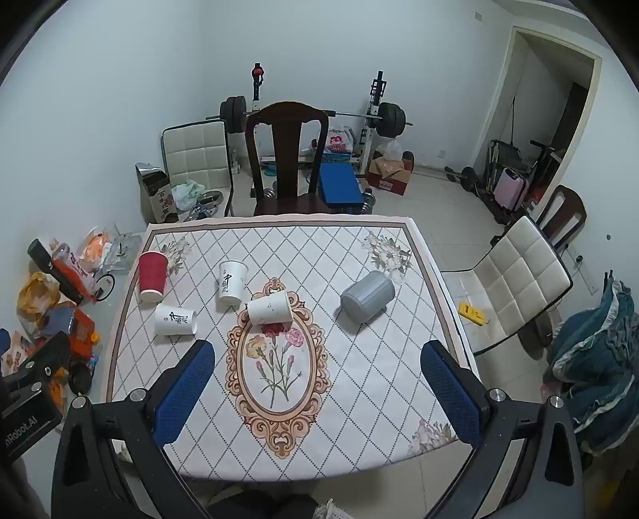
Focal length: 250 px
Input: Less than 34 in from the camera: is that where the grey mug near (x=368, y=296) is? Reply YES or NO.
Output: YES.
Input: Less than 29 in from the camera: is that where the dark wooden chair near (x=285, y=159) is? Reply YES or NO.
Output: NO.
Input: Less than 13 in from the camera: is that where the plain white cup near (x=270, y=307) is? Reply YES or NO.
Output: NO.
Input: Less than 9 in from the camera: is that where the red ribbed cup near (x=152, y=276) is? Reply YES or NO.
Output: NO.
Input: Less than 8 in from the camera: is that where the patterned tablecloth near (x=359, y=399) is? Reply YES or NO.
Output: NO.
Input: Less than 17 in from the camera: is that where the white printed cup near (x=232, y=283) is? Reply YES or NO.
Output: NO.
